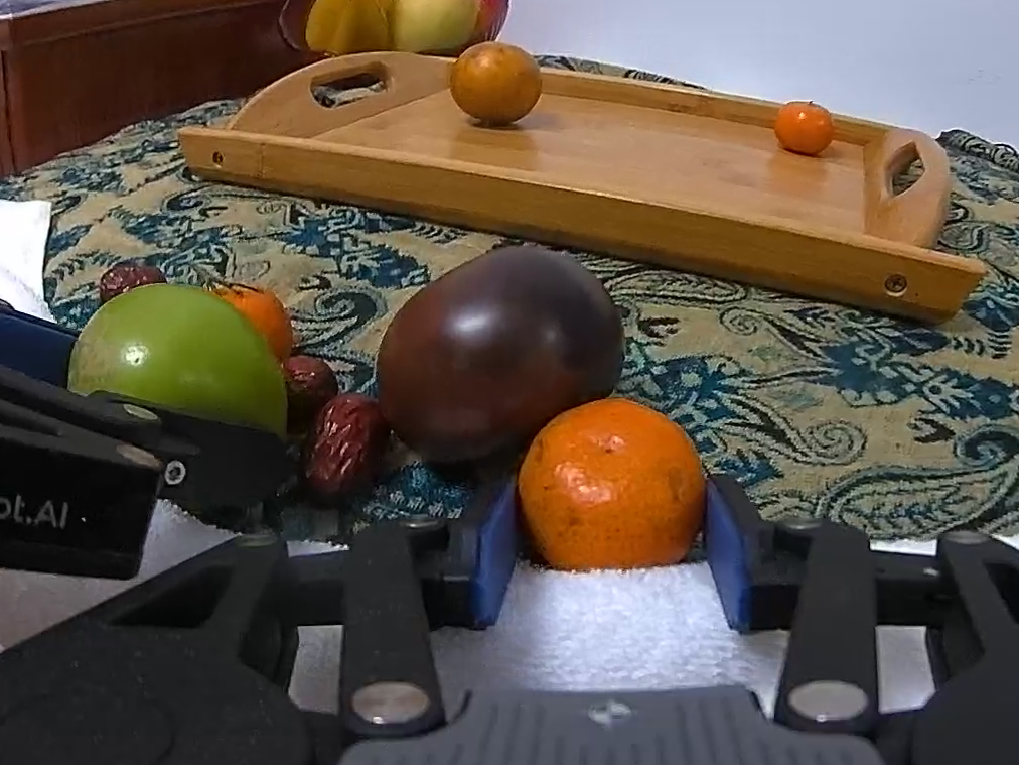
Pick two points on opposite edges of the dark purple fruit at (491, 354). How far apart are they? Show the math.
Actual size ≈ 6.4 cm
Edge pixels: (387, 417), (603, 288)
Apparent size = √((603 - 387)² + (417 - 288)²) = 252 px
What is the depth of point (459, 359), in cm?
17.1
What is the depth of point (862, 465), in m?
0.201
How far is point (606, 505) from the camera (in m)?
0.131
